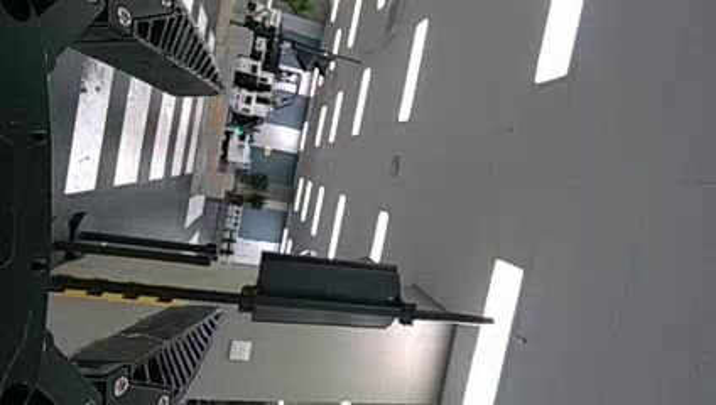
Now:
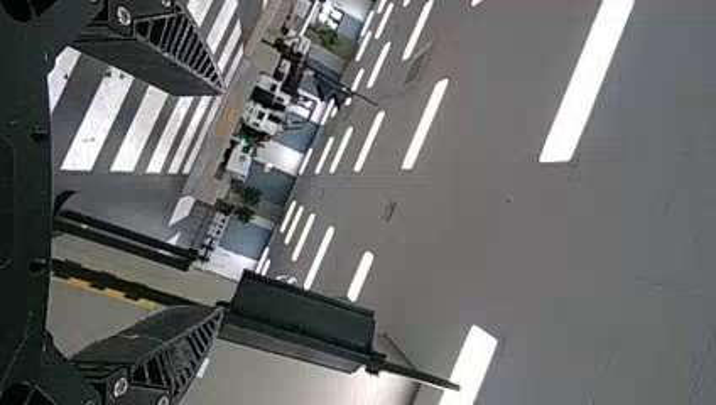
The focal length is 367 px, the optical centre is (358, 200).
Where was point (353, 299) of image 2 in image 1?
[377, 259]
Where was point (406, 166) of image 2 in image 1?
[402, 118]
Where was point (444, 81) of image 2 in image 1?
[424, 22]
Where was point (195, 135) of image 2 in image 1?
[188, 133]
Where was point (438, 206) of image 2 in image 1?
[441, 152]
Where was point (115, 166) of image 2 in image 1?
[118, 179]
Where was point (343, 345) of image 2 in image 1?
[372, 302]
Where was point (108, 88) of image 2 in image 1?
[89, 103]
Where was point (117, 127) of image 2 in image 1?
[108, 140]
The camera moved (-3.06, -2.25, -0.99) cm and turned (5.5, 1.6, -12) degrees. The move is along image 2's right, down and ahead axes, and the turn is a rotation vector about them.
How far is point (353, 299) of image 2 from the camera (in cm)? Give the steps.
Same point in image 1: (377, 259)
Lens distortion: small
Corrected for the turn = (377, 259) rotated by (-5.5, -1.6, 12) degrees = (350, 297)
Parallax in x = 350 - 353 = -3 px, too small to triangulate
Estimated depth ≈ 447.5 cm
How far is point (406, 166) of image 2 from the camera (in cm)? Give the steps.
Same point in image 1: (402, 118)
Lens distortion: small
Corrected for the turn = (402, 118) rotated by (-5.5, -1.6, 12) degrees = (403, 164)
Parallax in x = 403 - 406 = -3 px, too small to triangulate
Estimated depth ≈ 466.7 cm
